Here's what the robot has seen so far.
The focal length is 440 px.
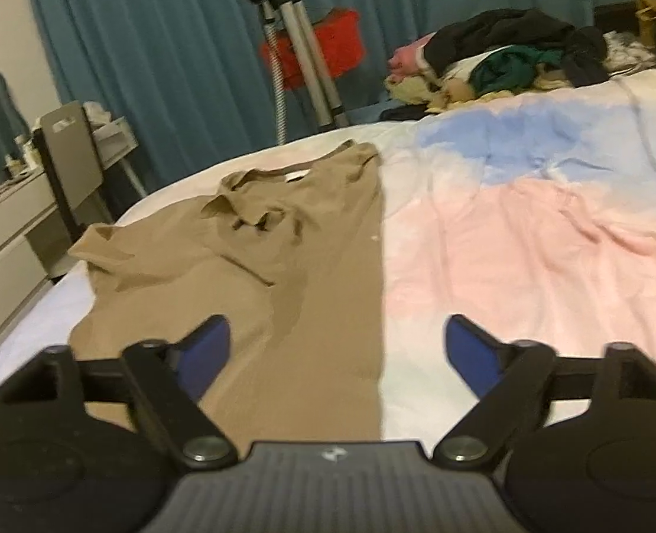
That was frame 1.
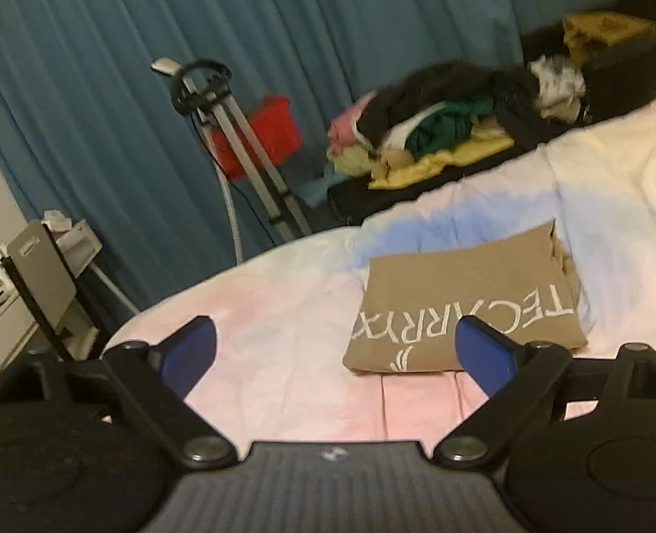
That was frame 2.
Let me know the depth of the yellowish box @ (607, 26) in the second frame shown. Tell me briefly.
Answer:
45.2 inches from the camera.
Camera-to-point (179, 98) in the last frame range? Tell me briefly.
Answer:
Roughly 42.0 inches from the viewpoint.
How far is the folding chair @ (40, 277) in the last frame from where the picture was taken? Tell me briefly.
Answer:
Approximately 53.0 inches.
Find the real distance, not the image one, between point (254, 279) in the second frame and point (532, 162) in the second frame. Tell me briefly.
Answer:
Around 20.6 inches, point to point.
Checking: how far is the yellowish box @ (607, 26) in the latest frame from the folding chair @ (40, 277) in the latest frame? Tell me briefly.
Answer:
About 87.4 inches, straight-line.
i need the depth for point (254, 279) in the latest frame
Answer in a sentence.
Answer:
The camera is 30.9 inches from point (254, 279) in the latest frame.
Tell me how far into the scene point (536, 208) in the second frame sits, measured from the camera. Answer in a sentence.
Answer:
I'd estimate 22.3 inches.
